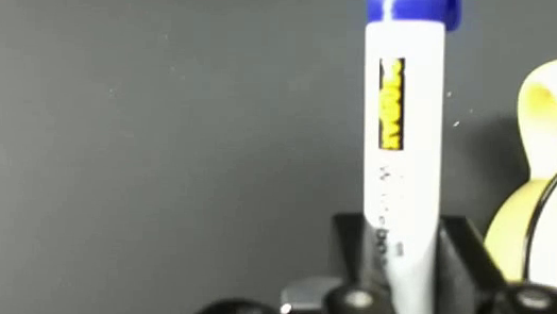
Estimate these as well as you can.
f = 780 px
Q: Is point (3, 191) more distant from the camera than 0.2 m? (Y/N)
A: Y
Q: Is the marker seen at (404, 85) more distant from the camera than 0.3 m? (Y/N)
A: N
Q: Is point (412, 266) more distant from the camera than 0.3 m? (Y/N)
A: N
Q: Is point (347, 62) more distant from the camera than 0.2 m? (Y/N)
A: Y
Q: Is point (142, 136) more distant from the camera than 0.5 m? (Y/N)
A: N
